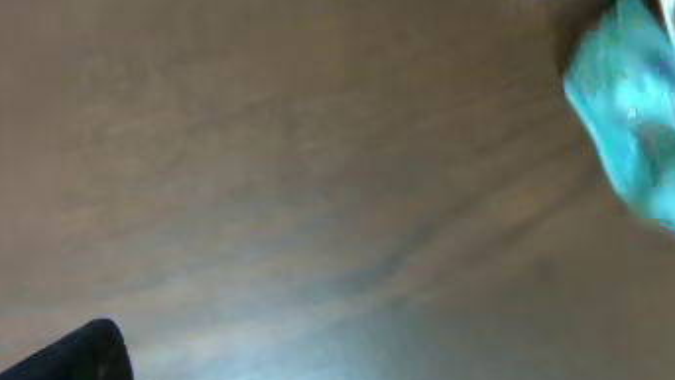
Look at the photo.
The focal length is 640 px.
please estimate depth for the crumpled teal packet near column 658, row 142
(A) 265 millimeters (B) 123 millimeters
A
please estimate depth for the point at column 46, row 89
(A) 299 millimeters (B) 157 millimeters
A
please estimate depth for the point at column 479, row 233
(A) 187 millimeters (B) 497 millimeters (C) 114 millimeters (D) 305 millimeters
D
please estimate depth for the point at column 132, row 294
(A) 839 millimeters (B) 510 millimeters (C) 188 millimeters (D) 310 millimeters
D
